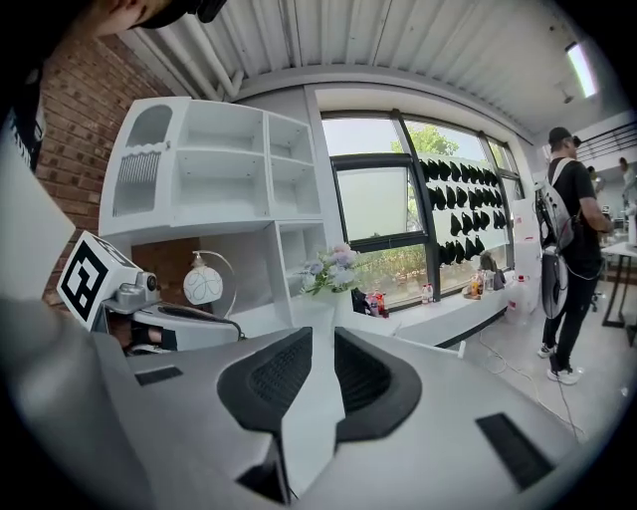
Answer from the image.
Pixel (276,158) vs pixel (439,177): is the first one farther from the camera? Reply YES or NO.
NO.

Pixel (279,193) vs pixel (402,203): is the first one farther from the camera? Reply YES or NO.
NO.

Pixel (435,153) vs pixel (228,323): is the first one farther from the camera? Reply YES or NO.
YES.

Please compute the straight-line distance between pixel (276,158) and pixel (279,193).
27.0 cm.

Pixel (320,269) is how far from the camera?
42.2 cm.

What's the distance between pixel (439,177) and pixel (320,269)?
196.8 cm.

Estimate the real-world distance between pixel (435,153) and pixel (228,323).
237.3 cm.

